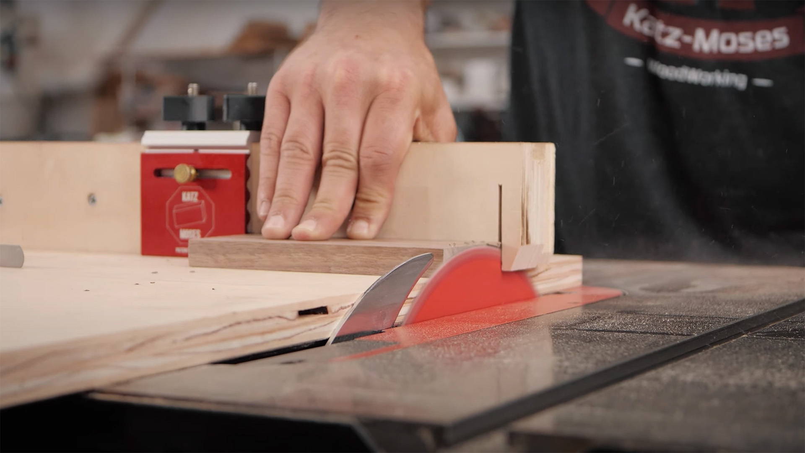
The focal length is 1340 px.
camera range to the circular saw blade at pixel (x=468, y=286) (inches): 28.7
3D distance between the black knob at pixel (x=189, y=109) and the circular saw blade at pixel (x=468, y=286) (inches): 10.6
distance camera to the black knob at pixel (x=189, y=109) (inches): 35.4
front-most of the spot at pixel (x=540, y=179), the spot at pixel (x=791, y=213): spot at pixel (x=540, y=179)
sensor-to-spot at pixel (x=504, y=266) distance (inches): 30.1
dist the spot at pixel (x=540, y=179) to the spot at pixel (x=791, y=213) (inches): 16.9
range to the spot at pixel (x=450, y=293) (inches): 28.0
